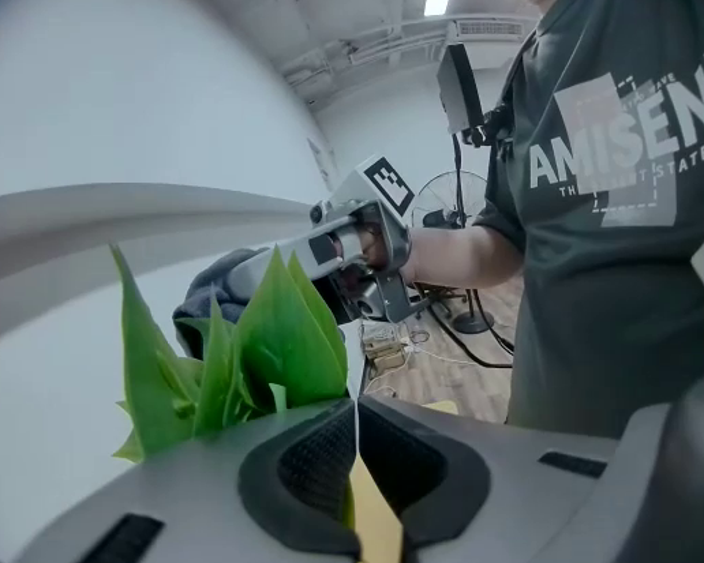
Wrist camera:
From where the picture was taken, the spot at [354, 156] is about 2.55 metres away.
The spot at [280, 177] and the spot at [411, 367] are 1.74 metres apart.
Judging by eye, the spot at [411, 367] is 1.69 metres from the camera.
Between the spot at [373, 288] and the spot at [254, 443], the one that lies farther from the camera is the spot at [373, 288].
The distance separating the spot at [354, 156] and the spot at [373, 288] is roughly 2.92 metres.
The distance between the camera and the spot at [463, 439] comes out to 0.05 metres.
